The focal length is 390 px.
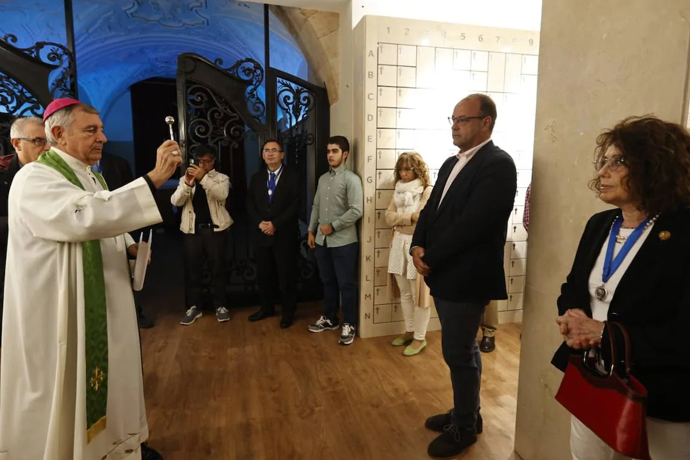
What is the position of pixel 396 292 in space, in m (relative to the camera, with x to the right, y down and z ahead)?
(0.44, 0.53, 3.40)

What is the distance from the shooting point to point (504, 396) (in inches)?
100

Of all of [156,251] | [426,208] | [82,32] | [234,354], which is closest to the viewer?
[426,208]

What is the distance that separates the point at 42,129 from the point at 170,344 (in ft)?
5.96

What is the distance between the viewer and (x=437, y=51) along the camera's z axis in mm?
3115

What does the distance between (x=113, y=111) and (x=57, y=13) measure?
541cm

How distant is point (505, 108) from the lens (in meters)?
3.37

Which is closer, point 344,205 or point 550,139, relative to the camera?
point 550,139

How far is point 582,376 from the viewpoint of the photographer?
3.92 ft

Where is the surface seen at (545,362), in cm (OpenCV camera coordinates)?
(89, 59, 180)

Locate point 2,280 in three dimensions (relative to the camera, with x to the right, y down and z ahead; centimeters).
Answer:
(-240, 35, 271)

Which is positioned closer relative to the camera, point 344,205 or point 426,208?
point 426,208

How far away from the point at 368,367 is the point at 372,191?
1.36 m

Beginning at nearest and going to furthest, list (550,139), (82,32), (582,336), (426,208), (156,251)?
(582,336) → (550,139) → (426,208) → (82,32) → (156,251)

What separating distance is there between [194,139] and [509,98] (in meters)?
2.87

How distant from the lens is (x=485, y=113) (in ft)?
6.06

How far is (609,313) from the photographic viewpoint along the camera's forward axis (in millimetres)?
1184

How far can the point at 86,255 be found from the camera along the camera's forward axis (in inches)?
60.4

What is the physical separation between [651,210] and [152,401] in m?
2.67

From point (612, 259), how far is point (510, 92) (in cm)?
255

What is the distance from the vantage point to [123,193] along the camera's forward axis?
147 centimetres

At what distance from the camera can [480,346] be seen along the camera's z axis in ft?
10.4

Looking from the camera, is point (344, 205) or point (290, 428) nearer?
point (290, 428)
